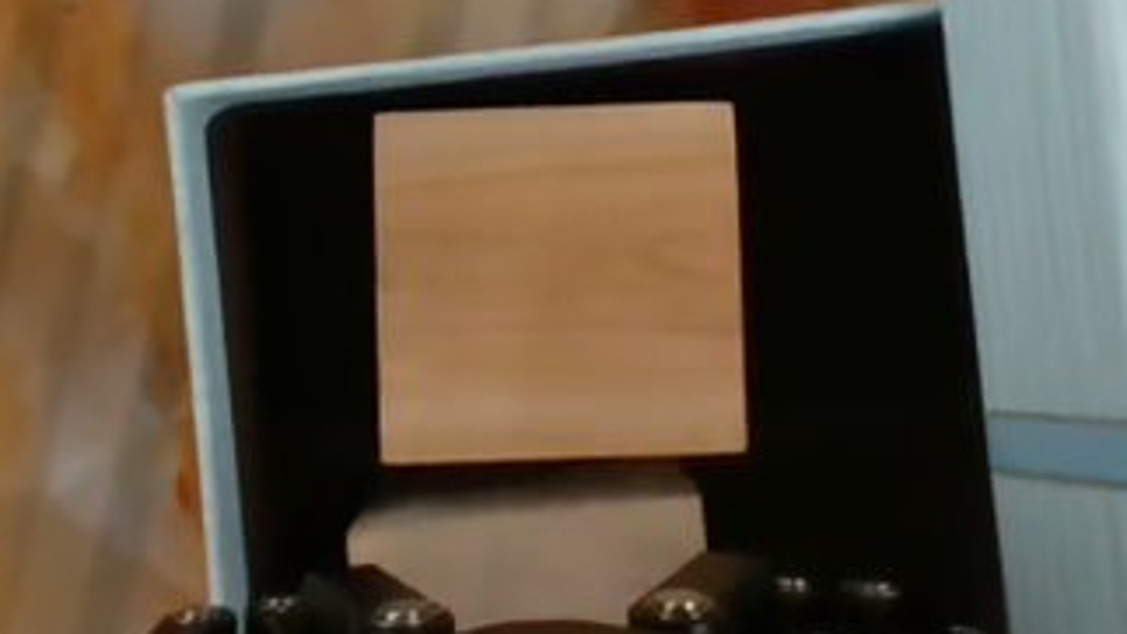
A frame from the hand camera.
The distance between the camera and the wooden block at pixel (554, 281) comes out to 26.0 cm.
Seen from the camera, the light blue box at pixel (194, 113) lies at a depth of 25.7 cm.
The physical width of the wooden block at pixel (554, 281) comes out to 5.9 cm.
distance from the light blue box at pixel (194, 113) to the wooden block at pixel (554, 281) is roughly 6.5 cm
